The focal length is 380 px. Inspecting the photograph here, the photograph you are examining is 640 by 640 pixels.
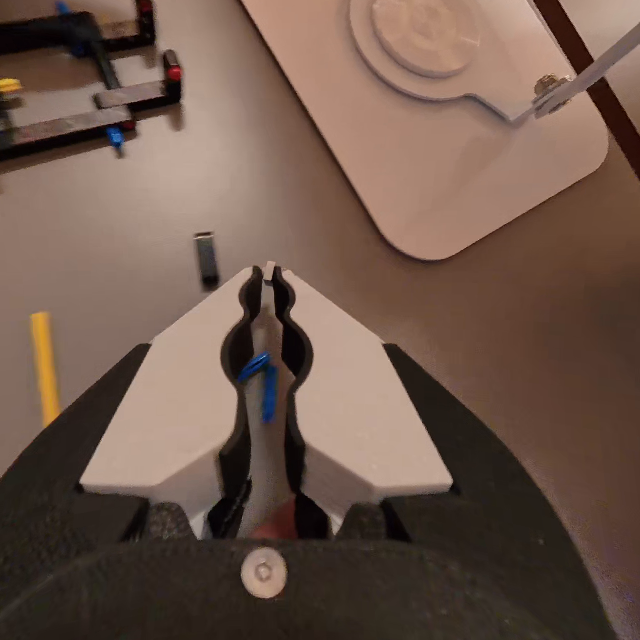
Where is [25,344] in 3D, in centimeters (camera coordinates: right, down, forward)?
(-11.7, 1.0, 13.6)

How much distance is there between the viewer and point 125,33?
0.16m

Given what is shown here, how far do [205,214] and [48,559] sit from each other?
0.473 ft

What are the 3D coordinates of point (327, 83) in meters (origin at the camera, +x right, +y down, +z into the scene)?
(0.002, -0.121, 0.194)

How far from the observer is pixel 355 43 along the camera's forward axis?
20.4 centimetres

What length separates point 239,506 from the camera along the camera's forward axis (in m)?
0.15

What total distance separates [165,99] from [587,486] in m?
0.27

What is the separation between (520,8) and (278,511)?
311 millimetres

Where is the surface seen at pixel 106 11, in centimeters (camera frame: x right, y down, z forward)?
(-10.2, -14.7, 16.5)

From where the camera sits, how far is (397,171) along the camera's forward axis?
20.0 centimetres

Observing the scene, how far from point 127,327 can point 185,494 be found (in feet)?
0.35

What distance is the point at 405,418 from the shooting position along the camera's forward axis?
0.08m

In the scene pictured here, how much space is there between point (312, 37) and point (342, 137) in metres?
0.06

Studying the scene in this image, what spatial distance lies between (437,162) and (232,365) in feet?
0.56

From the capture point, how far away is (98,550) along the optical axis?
0.171 ft

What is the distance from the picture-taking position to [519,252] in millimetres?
221

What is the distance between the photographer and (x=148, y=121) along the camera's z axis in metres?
0.17

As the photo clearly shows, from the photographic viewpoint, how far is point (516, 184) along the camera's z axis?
0.731 feet
